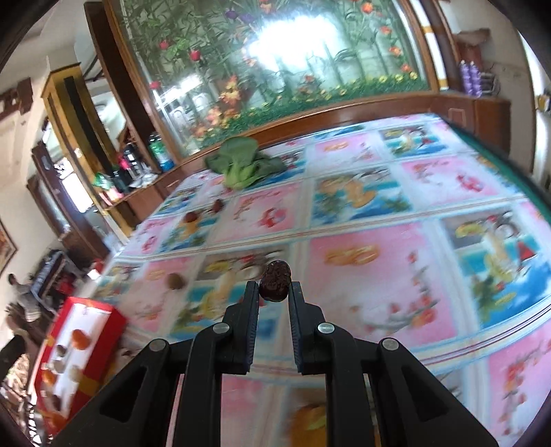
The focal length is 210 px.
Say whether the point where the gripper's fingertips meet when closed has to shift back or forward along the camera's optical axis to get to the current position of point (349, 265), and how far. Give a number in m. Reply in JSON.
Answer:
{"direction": "forward", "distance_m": 0.052}

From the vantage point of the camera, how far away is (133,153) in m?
1.447

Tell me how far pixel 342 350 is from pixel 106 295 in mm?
422

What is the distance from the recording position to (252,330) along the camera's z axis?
0.263 ft

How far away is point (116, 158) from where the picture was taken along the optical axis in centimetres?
161.7

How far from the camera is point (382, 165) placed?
0.292 m

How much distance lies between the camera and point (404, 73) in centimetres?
77.1

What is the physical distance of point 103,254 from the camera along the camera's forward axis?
104.72 inches

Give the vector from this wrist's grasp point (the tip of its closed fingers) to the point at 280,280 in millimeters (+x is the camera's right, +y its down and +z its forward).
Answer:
(3, -9, -10)

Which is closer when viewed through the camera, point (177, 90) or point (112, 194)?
point (177, 90)

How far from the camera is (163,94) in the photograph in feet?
3.532

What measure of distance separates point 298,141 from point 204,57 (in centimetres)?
106.0

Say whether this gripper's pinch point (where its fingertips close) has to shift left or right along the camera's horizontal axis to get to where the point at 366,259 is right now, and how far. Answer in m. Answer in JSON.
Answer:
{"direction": "right", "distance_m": 0.084}

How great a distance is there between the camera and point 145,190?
1333 millimetres

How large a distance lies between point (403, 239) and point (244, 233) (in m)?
0.196

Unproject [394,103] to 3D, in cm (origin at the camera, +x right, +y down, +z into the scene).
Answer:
(65.7, -70.3, 85.7)

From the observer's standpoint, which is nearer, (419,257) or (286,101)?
(419,257)

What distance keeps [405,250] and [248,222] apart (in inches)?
8.31

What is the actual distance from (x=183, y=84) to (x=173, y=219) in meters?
1.157

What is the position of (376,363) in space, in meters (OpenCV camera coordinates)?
(0.038, 0.048, 0.061)

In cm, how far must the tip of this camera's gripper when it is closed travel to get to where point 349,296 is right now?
6.8

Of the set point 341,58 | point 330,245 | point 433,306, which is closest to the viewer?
point 433,306

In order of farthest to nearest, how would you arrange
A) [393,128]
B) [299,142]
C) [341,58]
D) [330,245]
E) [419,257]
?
1. [341,58]
2. [299,142]
3. [393,128]
4. [330,245]
5. [419,257]

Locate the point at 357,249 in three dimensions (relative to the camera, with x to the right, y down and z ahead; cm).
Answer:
(8.1, 1.6, 19.1)

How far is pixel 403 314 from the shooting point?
4.95 inches

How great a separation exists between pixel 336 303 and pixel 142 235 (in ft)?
1.497

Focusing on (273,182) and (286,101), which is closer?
(273,182)
